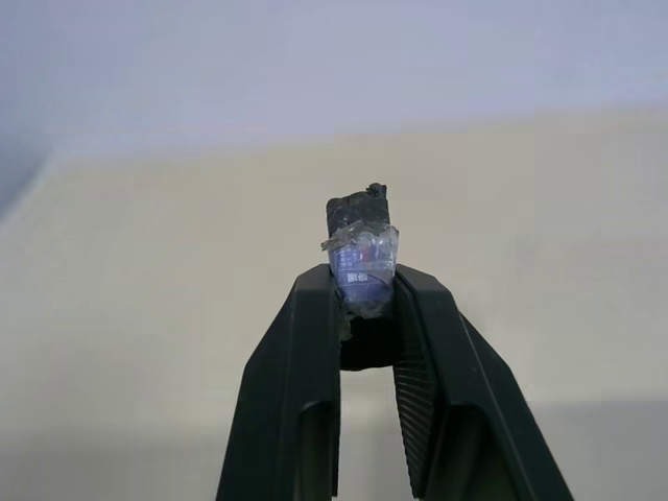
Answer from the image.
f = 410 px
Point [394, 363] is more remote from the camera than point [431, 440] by 0.022 m.
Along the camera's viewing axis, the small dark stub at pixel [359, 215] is 0.094 m out.
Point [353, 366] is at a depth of 0.087 m.
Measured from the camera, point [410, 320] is 0.074 m away.
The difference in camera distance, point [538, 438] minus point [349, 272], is -0.029 m.
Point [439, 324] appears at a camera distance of 0.070 m.
